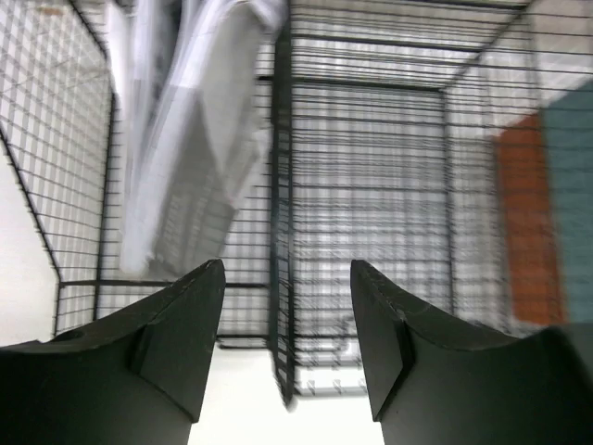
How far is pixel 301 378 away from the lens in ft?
1.290

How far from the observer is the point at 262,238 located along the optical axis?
16.06 inches

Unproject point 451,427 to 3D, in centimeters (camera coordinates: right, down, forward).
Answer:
(2.5, 3.3, 5.9)

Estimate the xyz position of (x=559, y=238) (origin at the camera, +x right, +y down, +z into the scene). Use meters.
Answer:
(0.252, 0.010, 0.348)

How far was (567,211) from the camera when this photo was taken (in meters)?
0.337

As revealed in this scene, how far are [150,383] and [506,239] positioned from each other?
0.441 metres

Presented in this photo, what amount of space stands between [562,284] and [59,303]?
50.5 cm

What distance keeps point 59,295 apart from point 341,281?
30.2 centimetres

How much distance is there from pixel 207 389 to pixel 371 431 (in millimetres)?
184

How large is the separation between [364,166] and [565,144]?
198 mm

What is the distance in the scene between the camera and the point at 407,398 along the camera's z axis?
0.072 meters

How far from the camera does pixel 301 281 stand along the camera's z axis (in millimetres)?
407

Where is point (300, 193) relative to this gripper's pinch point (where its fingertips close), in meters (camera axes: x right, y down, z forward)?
(0.008, -0.056, 0.271)

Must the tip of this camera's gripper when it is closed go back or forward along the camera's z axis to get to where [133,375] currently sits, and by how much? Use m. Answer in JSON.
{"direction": "back", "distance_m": 0.080}

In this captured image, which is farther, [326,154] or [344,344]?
[326,154]

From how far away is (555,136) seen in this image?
1.145 ft

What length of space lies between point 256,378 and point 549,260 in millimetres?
325

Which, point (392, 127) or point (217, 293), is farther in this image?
point (392, 127)

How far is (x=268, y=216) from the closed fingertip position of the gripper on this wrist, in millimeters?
255

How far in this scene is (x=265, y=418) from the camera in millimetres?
383

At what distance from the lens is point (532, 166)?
0.380 meters

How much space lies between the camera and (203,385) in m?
0.117

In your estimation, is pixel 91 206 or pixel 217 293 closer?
pixel 217 293

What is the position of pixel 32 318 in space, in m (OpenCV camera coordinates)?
(-0.276, 0.094, 0.371)

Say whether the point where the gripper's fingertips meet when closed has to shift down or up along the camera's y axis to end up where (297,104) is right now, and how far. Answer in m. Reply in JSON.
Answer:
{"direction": "up", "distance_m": 0.165}

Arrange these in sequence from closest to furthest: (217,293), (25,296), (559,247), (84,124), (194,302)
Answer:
(194,302), (217,293), (559,247), (25,296), (84,124)

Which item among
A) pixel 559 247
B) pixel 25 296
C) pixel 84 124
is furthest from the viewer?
pixel 84 124
